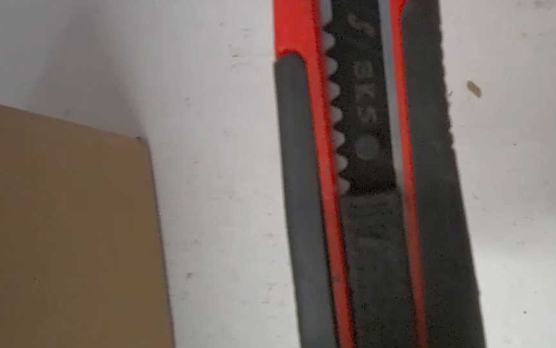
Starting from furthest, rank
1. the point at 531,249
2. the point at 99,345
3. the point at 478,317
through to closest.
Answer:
the point at 99,345
the point at 531,249
the point at 478,317

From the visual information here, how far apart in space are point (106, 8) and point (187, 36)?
67mm

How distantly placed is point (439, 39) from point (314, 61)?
0.02 metres

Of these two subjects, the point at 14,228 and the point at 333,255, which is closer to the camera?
the point at 333,255

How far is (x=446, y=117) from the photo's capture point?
7.1cm

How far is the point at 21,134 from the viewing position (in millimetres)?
230

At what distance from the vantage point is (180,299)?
0.896 feet

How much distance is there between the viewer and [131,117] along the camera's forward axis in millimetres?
303

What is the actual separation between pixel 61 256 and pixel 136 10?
0.509 ft

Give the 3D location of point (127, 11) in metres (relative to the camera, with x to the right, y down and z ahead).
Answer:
(-0.089, -0.096, 0.314)

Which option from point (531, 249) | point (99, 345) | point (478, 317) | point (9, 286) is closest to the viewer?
point (478, 317)

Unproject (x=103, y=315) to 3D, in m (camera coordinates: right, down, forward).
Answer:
(-0.079, 0.064, 0.239)

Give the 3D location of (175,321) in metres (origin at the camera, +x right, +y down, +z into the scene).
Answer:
(-0.054, 0.079, 0.274)

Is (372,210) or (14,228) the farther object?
(14,228)

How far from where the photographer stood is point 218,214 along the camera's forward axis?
0.27 metres

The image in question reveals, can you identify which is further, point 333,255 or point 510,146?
point 510,146

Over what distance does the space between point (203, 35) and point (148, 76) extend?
43 mm

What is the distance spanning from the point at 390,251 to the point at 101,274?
20.1 cm

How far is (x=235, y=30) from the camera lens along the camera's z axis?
274 mm

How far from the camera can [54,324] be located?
0.22 metres

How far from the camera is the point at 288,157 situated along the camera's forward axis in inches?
3.13

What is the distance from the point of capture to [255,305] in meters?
0.25

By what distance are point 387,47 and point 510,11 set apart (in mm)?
166
